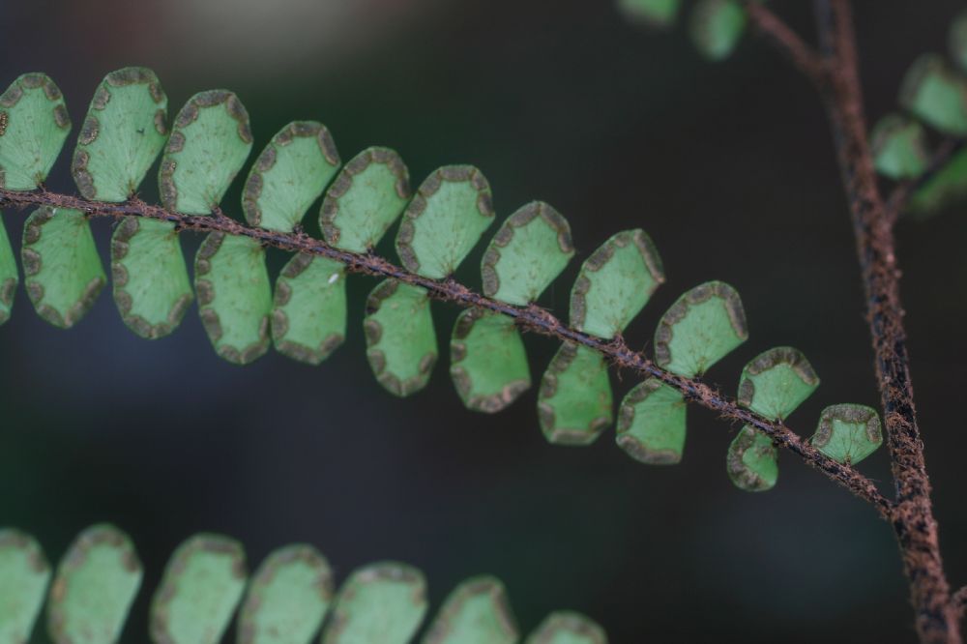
Question: How far back from the lens is the green leaflet at [120, 134]?
Answer: I'd say 122 millimeters.

Question: What's the depth of pixel [659, 433] in this frame?
Answer: The depth is 123 millimeters.

Question: Estimate depth: pixel [910, 134].
Answer: Roughly 146 millimeters.

